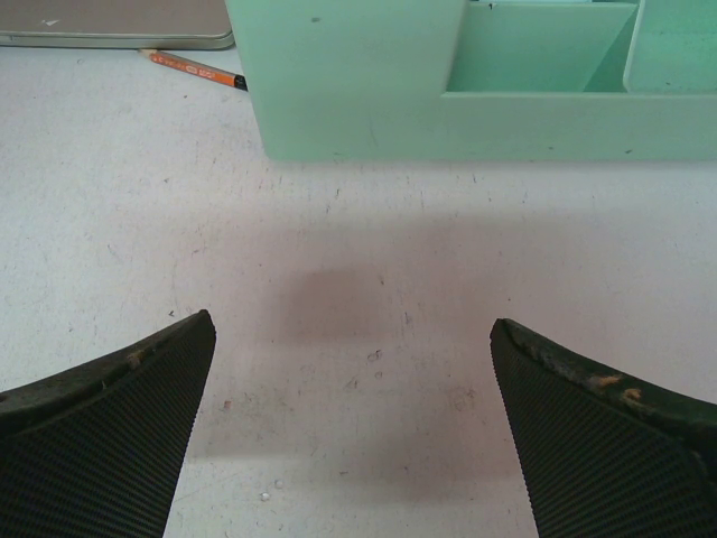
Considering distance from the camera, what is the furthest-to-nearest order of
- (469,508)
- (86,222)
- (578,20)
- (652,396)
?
(86,222), (578,20), (469,508), (652,396)

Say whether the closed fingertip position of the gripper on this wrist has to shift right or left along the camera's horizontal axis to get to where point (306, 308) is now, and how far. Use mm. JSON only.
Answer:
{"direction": "left", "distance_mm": 21}

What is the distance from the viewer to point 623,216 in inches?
8.53

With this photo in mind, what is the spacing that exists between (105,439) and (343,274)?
126mm

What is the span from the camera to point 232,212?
0.213 m

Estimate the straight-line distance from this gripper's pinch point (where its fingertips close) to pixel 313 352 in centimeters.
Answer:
4.2

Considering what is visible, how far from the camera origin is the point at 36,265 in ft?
0.654

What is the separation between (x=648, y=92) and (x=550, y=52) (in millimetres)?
45

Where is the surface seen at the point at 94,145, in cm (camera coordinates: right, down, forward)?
(-13.7, -6.7, 22.9)

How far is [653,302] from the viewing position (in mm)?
198

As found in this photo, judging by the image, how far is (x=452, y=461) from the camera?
168mm

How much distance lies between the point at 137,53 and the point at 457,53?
195 millimetres

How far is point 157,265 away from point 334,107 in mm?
106

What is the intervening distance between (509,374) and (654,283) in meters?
0.117

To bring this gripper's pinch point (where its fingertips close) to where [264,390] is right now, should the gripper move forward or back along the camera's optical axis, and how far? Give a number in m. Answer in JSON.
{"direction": "forward", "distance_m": 0.028}

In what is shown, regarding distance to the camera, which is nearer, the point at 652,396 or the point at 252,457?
the point at 652,396

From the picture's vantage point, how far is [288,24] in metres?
0.156

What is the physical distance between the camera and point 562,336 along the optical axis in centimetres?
19.0

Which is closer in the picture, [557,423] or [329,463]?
[557,423]

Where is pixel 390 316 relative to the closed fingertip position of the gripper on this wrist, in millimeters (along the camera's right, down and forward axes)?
(16, 1, 43)

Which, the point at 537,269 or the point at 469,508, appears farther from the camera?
the point at 537,269

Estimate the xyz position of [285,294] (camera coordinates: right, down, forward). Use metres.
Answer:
(-0.032, 0.009, 0.196)

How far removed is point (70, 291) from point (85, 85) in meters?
0.128

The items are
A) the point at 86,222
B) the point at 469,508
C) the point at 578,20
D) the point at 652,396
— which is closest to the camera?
the point at 652,396

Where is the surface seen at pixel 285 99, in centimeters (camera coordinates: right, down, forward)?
(-3.0, -7.3, 18.6)

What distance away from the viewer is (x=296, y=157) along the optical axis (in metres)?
0.220

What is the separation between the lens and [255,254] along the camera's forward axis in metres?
0.204
